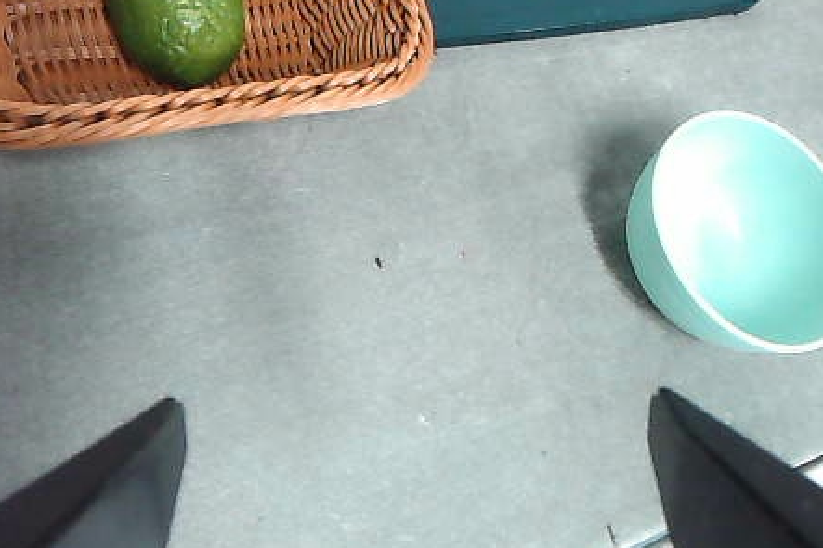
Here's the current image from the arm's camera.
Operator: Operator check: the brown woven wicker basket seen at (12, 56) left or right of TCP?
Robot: Left
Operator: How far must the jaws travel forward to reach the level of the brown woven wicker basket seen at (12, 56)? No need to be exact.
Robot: 9 in
